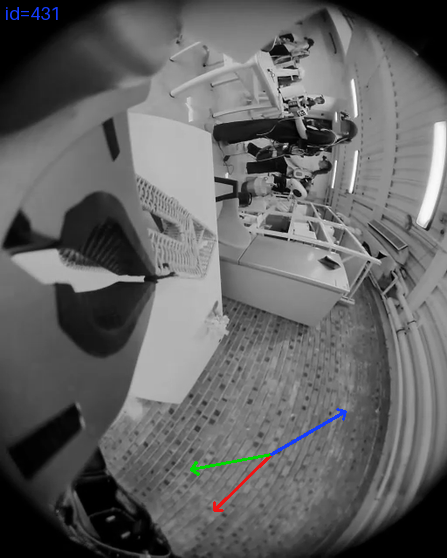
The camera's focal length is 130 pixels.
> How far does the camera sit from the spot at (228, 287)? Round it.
roughly 136 cm
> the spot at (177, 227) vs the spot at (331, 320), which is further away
the spot at (331, 320)
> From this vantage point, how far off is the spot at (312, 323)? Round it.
roughly 109 cm
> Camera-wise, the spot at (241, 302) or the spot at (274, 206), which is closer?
the spot at (241, 302)
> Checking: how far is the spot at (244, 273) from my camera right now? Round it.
roughly 111 cm
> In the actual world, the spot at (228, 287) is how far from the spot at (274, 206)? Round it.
roughly 220 cm
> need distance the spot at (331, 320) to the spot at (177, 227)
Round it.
roughly 171 cm
